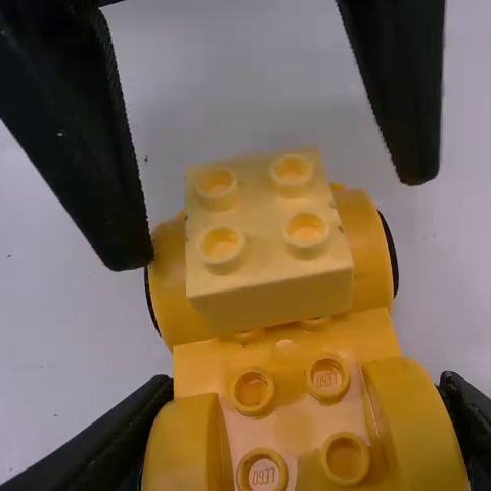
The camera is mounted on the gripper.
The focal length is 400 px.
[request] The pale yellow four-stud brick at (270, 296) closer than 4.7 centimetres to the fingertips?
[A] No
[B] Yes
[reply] B
